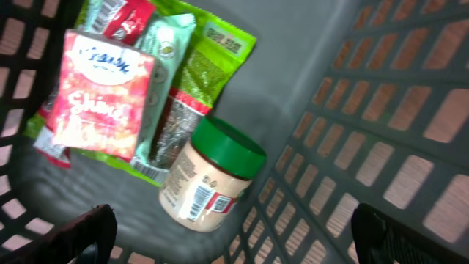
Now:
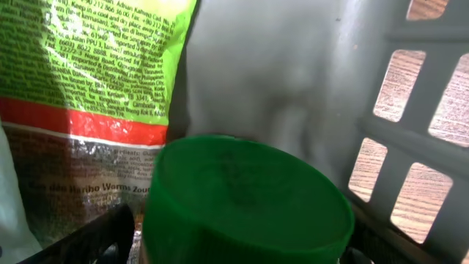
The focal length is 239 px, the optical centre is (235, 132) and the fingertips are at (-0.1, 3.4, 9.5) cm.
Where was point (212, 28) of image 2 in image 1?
[239, 81]
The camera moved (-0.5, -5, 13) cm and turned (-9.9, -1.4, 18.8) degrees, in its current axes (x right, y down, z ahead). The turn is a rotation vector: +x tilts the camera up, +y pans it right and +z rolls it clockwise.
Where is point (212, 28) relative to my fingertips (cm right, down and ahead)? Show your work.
In image 1: (239, 81)
Lens distortion: small
Without the rotation = (239, 81) rotated by (9.9, 1.4, -18.8) degrees = (221, 37)
Disparity in x = 221 - 212 = 9 px, too small to triangulate
Depth ≈ 9.4 cm
Right of the camera = (x - centre x) · depth / focal length = (212 - 235) · 9.4 / 239 = -0.9 cm
Down from the camera = (y - centre y) · depth / focal length = (28 - 132) · 9.4 / 239 = -4.1 cm
From the fingertips = (right, down, depth) - fingertips = (-0.9, -4.1, 9.4) - (-0.1, 3.4, 9.5) = (-0.8, -7.5, -0.1) cm
Between the fingers? no
